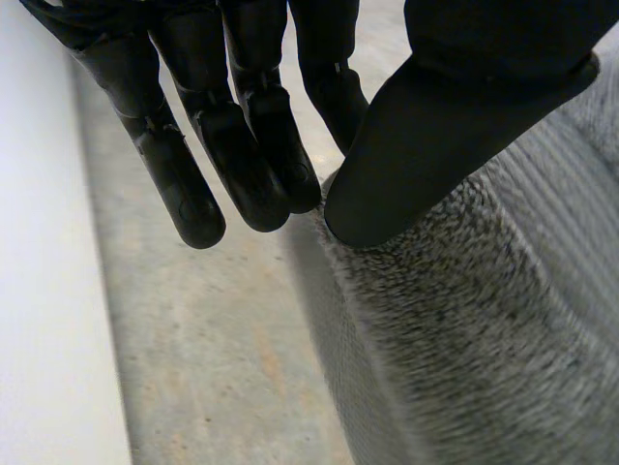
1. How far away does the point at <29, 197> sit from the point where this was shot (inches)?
The point at <29, 197> sits about 21.5 inches away.
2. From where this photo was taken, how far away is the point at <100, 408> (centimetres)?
Somewhere near 48.3 centimetres.
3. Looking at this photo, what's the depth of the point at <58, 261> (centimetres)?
54.5 centimetres or so.
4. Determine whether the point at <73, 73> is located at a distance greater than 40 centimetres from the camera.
Yes
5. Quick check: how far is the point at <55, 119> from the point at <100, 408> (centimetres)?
57.7 centimetres or so.
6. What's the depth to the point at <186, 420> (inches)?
Its depth is about 20.8 inches.
